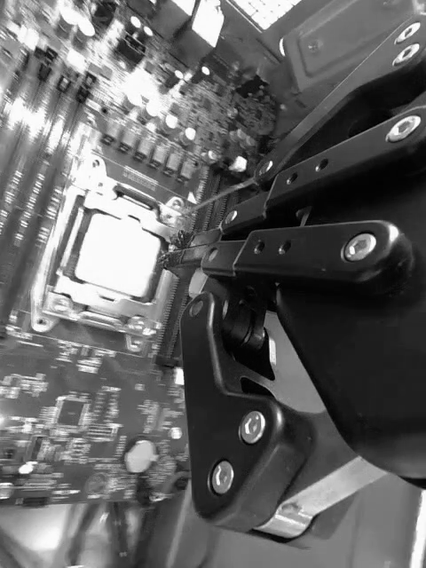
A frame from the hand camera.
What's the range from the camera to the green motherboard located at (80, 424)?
around 20.2 cm
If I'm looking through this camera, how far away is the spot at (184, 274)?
around 15.7 cm
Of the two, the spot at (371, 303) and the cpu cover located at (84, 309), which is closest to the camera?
the spot at (371, 303)
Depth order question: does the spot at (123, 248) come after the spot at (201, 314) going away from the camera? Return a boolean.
true
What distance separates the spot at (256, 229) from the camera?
around 11.2 cm
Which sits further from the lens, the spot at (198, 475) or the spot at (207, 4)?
the spot at (207, 4)
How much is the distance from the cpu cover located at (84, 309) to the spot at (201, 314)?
around 11.1 cm
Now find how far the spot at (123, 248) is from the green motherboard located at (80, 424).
around 10.5 cm
